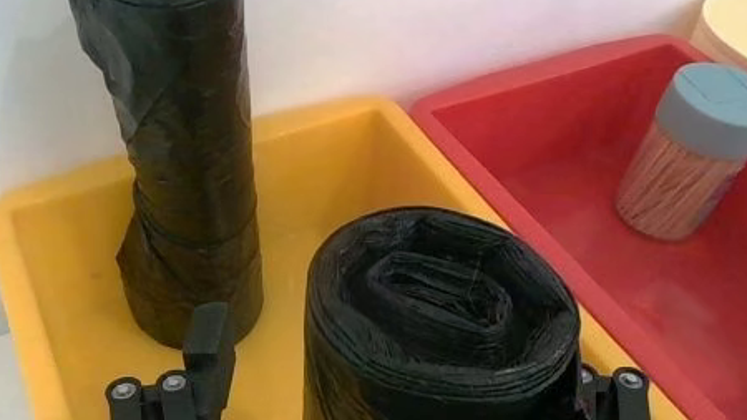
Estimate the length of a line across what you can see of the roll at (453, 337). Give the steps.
True size: about 5.2 cm
Endpoints: (305, 334), (576, 340)
Size in the image = sqrt((576 - 305)^2 + (340 - 334)^2) = 271 px
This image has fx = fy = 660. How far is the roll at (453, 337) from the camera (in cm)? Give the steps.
Distance from the camera = focal length * true size / size in the image = 660 * 5.2 / 271 = 12.7 cm
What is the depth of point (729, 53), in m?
0.351
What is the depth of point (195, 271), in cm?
24.9
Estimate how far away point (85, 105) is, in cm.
24.7
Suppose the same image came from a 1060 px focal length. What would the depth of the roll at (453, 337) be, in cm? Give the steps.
Distance from the camera = focal length * true size / size in the image = 1060 * 5.2 / 271 = 20.3 cm
